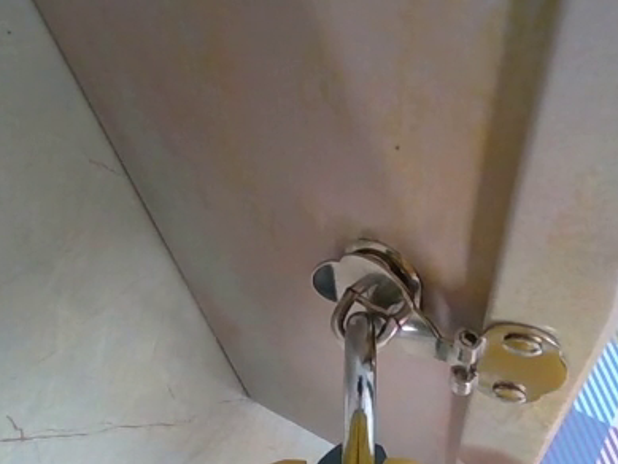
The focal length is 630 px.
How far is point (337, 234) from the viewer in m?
0.094

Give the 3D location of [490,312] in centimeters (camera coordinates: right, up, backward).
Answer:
(2.6, -1.1, -8.7)

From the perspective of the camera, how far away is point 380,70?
67 mm

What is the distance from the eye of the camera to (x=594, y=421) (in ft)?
2.176

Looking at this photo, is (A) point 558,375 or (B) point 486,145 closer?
(B) point 486,145

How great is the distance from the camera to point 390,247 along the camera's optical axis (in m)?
0.089

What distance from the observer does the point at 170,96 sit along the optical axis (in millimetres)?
90

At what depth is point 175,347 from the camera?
0.504 feet

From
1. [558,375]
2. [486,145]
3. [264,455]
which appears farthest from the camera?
[264,455]

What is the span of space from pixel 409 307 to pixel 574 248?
0.027m

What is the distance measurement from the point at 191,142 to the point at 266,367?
0.086 meters

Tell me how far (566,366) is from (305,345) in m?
0.062

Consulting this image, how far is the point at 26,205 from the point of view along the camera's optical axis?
0.101 m

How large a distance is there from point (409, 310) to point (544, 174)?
3.3cm

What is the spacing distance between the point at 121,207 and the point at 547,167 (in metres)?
0.082

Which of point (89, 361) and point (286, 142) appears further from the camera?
point (89, 361)

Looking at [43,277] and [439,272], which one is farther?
[43,277]

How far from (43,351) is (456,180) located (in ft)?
0.274

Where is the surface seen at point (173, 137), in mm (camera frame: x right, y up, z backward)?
(-21, 15, -98)

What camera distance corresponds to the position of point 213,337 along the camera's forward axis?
16.8 cm

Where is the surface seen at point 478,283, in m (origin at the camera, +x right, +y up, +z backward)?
(0.023, -0.007, -0.084)

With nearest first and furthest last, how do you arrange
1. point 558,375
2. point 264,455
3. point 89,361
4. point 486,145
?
1. point 486,145
2. point 558,375
3. point 89,361
4. point 264,455

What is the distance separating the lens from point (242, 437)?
0.208m
